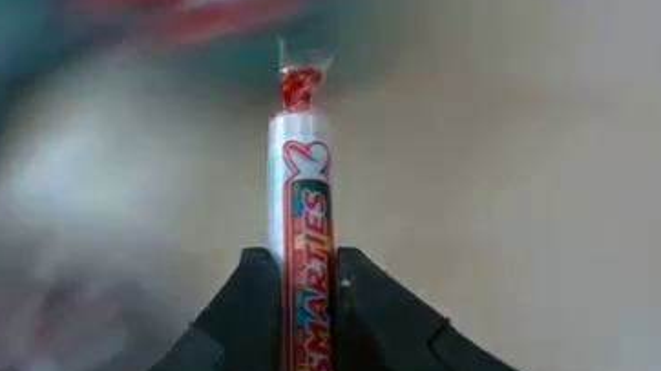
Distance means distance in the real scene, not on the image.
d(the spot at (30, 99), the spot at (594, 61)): 286mm
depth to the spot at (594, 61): 242mm
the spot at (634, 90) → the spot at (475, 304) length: 98mm
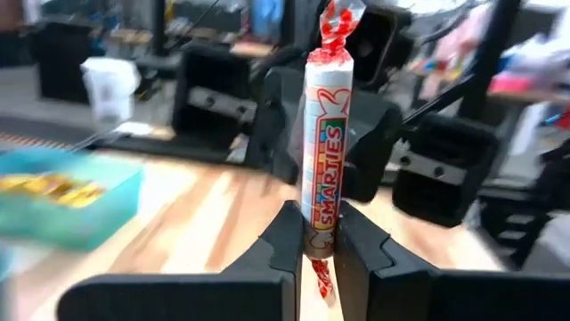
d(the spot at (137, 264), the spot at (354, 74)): 315mm
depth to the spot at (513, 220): 596mm
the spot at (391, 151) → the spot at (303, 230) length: 85mm
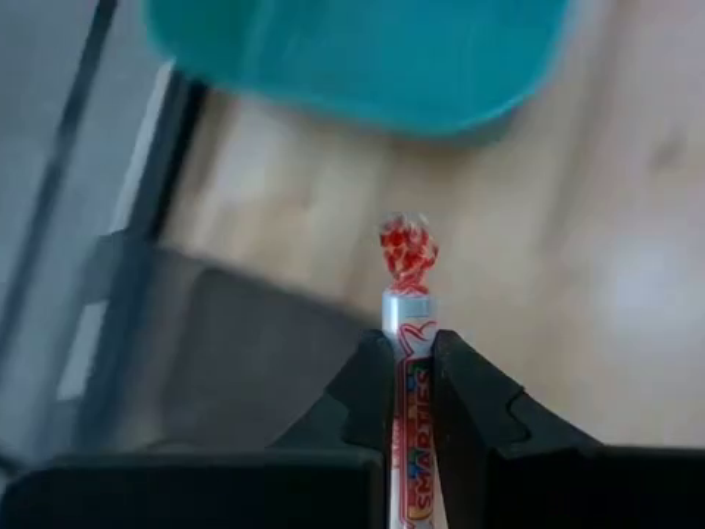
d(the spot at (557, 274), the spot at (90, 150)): 1444mm
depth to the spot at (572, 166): 248mm
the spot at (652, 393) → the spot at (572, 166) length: 121mm
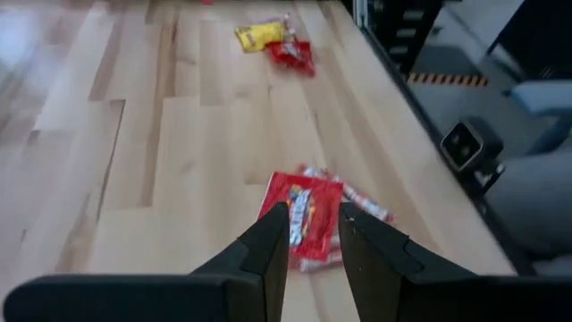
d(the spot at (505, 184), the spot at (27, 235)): 463mm
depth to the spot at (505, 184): 313mm
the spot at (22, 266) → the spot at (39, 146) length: 130mm
